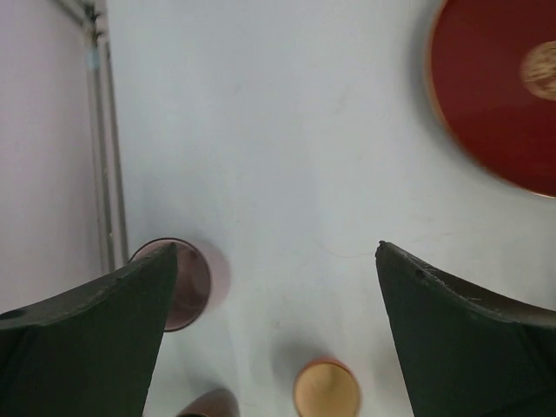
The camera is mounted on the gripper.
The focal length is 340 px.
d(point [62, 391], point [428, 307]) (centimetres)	9.4
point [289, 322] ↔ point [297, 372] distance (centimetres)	5.5
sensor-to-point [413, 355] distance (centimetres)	11.0
